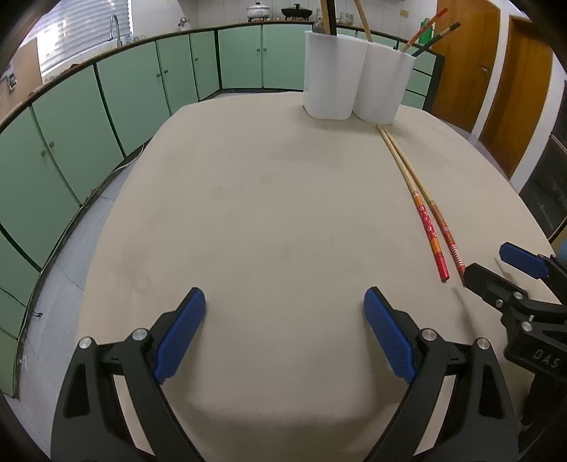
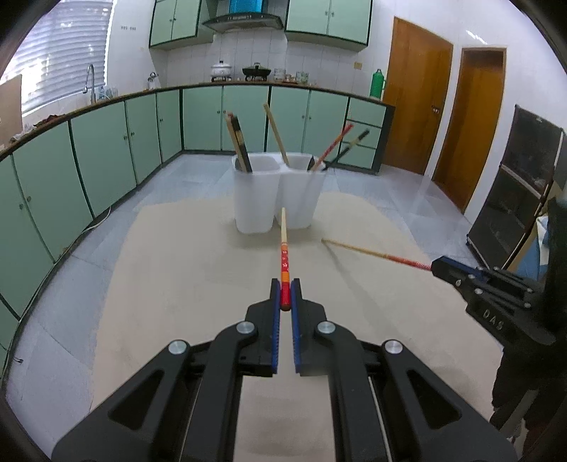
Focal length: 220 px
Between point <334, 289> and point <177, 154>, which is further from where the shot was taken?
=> point <177, 154>
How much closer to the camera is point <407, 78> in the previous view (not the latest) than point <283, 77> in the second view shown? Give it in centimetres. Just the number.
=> 153.6
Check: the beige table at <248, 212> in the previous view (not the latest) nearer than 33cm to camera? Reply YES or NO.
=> YES
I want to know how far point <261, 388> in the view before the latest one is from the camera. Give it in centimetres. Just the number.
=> 9.0
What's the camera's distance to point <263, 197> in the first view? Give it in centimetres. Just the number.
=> 17.2
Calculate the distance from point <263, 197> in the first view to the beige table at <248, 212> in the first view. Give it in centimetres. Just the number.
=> 2.0
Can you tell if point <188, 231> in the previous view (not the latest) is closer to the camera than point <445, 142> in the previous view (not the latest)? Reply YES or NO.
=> YES
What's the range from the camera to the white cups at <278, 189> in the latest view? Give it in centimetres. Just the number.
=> 34.1
